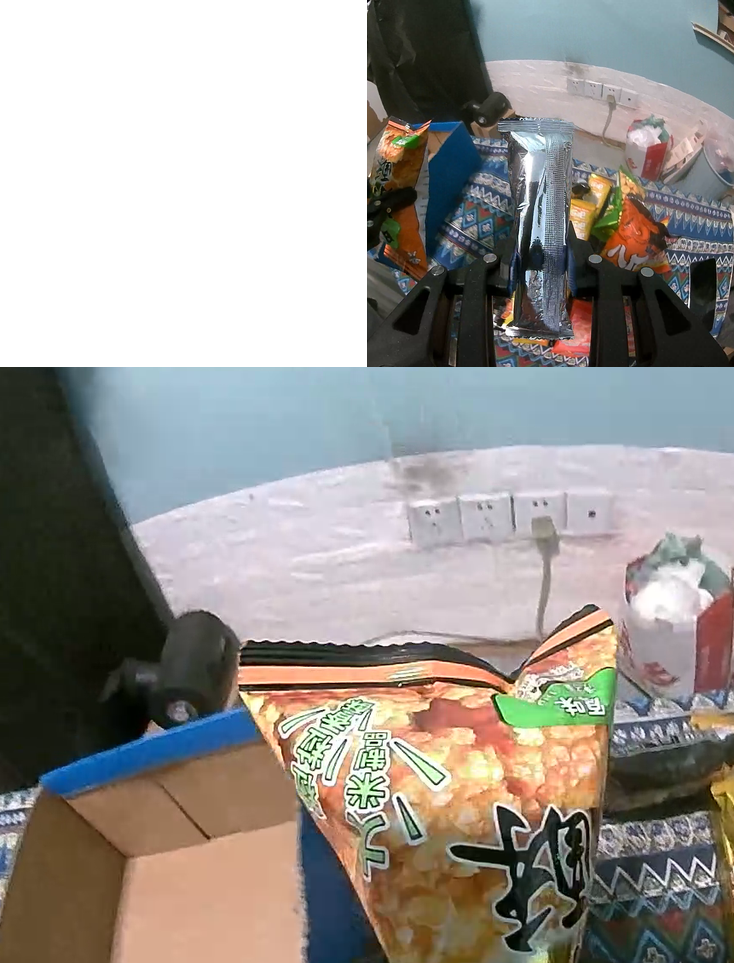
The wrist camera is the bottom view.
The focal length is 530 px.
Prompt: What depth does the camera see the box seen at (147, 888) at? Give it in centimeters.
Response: 36.7 cm from the camera.

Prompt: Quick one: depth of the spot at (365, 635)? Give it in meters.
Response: About 1.023 m.

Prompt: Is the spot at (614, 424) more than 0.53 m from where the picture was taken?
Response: yes

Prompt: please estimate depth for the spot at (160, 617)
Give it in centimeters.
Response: Around 98.8 cm.

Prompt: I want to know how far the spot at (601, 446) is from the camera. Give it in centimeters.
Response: I'd estimate 71.0 cm.

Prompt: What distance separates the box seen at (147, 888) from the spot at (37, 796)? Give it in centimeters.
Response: Just about 11.7 cm.

